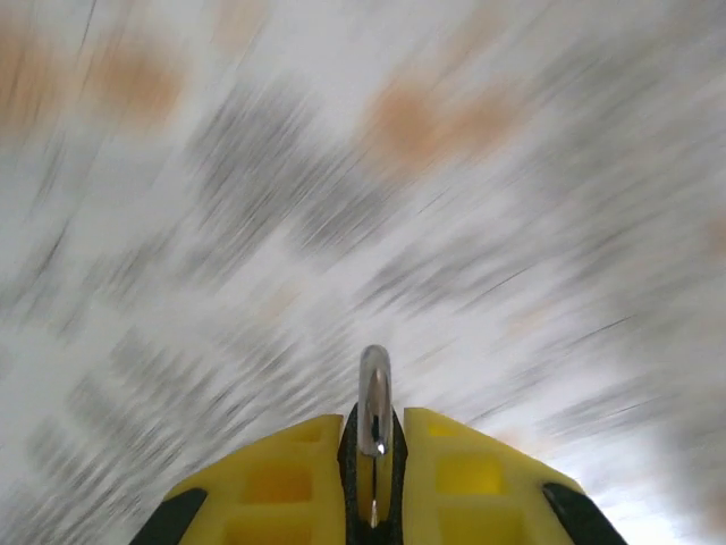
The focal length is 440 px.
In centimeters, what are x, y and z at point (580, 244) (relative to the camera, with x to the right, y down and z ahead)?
(11.9, -1.6, 24.5)

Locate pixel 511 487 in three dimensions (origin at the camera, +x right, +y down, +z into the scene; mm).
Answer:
(21, 31, 62)

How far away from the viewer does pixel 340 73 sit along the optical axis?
0.596ft

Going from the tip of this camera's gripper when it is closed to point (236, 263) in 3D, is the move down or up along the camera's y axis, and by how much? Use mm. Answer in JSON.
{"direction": "up", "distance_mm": 38}

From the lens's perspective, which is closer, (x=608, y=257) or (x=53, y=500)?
(x=53, y=500)

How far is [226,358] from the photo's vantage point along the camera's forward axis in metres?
0.169

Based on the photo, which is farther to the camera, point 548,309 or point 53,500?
point 548,309

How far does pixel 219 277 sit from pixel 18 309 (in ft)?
0.206

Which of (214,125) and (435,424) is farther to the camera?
(214,125)

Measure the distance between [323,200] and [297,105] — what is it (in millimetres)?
39

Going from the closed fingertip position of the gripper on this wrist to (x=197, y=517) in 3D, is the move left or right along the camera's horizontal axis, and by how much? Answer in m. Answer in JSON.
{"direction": "left", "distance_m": 0.024}

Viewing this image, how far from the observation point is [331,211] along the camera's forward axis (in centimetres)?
18.3

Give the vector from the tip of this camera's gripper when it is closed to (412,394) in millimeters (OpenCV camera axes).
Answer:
(19, 22, 111)

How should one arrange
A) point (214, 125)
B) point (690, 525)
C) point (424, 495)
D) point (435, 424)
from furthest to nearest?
point (690, 525), point (214, 125), point (435, 424), point (424, 495)

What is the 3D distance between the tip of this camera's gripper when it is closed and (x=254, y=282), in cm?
9.6

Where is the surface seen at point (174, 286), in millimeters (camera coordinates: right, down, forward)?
(-70, 5, 160)

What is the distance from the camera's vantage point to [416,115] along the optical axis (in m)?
0.197

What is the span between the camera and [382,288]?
0.641 ft

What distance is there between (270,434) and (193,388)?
0.119 ft

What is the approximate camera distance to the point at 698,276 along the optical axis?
294 millimetres

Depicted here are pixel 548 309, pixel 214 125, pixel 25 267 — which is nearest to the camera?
pixel 25 267

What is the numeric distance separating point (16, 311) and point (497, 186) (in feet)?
0.661

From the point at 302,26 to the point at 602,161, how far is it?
180 mm

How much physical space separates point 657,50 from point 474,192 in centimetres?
16.3

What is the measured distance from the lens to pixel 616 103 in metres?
0.251

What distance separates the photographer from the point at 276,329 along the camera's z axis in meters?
0.176

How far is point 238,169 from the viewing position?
167mm
